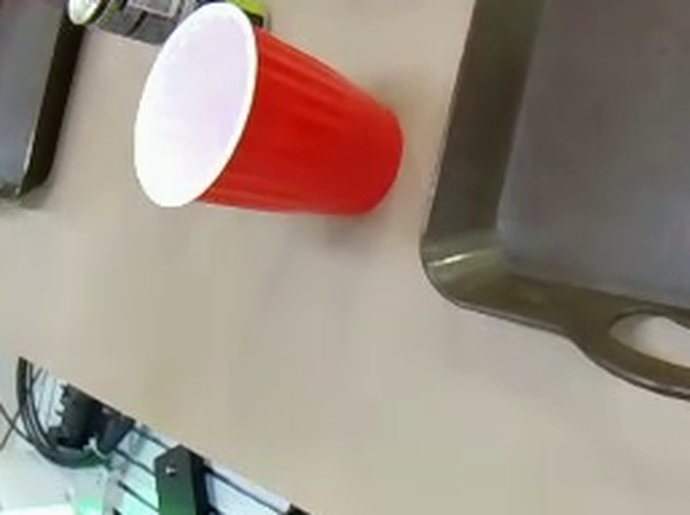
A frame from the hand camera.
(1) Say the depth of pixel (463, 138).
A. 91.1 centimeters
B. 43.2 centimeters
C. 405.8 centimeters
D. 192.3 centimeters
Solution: B. 43.2 centimeters
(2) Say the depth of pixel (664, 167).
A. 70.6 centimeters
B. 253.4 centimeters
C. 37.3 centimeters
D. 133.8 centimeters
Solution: C. 37.3 centimeters
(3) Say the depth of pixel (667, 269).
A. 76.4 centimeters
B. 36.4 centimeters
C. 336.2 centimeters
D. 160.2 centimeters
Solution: B. 36.4 centimeters
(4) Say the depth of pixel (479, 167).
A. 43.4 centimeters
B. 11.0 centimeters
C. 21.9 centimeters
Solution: A. 43.4 centimeters
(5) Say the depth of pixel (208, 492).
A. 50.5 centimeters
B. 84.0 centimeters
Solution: B. 84.0 centimeters
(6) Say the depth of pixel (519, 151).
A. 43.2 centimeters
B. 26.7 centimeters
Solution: A. 43.2 centimeters
